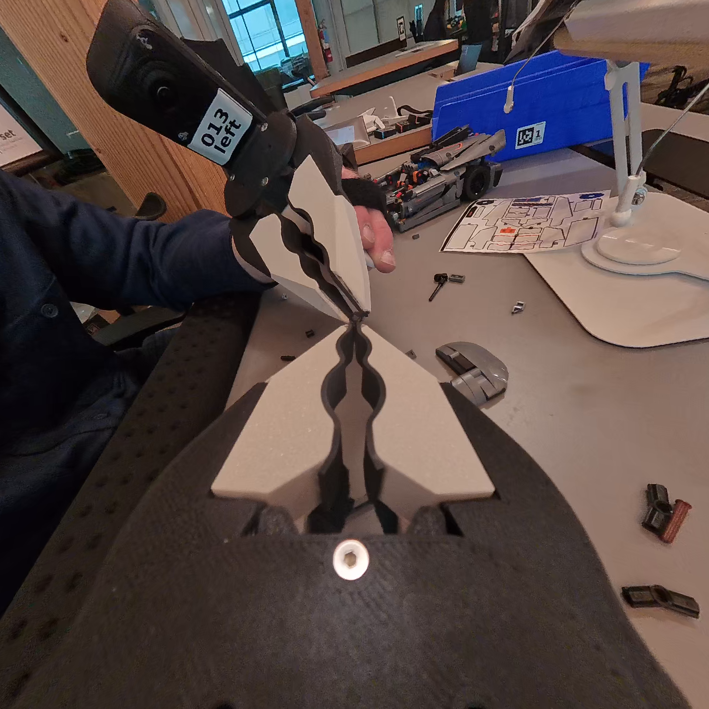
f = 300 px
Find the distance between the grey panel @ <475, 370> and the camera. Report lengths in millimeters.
227
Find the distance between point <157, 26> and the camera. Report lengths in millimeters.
139
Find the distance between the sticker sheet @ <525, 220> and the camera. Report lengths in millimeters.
370
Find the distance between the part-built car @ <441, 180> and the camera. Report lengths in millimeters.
414
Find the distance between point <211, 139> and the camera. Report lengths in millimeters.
192
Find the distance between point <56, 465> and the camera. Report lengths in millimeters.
258
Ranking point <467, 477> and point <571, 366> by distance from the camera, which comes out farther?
point <571, 366>
